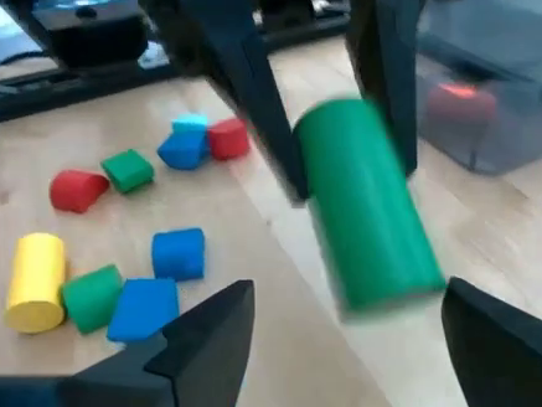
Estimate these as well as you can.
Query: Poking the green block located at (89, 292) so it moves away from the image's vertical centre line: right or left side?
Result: right
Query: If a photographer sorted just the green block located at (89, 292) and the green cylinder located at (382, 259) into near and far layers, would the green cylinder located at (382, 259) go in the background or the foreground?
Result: the foreground
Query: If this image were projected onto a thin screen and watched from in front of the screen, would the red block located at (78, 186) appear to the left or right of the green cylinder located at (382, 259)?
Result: left
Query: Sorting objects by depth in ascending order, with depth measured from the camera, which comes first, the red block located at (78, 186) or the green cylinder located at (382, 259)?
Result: the green cylinder
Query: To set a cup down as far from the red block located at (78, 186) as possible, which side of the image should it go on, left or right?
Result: right
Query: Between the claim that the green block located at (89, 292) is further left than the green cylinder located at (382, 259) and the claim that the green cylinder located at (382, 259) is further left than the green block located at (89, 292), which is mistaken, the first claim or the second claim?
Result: the second claim
